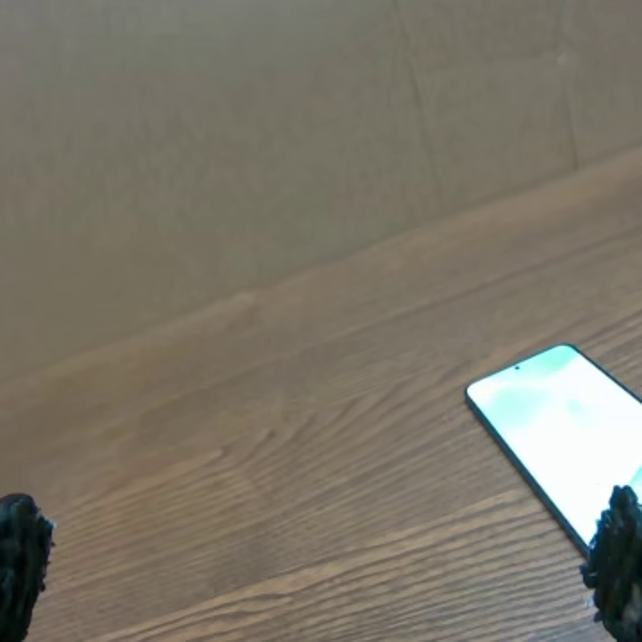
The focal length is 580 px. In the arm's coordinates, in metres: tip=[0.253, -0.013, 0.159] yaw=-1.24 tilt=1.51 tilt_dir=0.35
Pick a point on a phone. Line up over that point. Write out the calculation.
Phone: at (587, 443)
Spot straight below the gripper: below the image
Error right in the image: about 0.088 m
Error up in the image: about 0.162 m
Image right, in the arm's axes = (cos(yaw), sin(yaw)) = (cos(-1.24), sin(-1.24)) = (0.325, -0.946)
Image up, in the arm's axes = (-sin(yaw), cos(yaw)) = (0.946, 0.325)
Move = error right * image right + error up * image up = 0.088 * (0.325, -0.946) + 0.162 * (0.946, 0.325) = (0.182, -0.031) m
Goal = tip + move = (0.253, -0.013) + (0.182, -0.031) = (0.435, -0.044) m
Distance to move = sqrt(0.182^2 + (-0.031)^2) = 0.185 m
Lined up to begin with (within 0.02 m)? 0.185 >= 0.02, so no
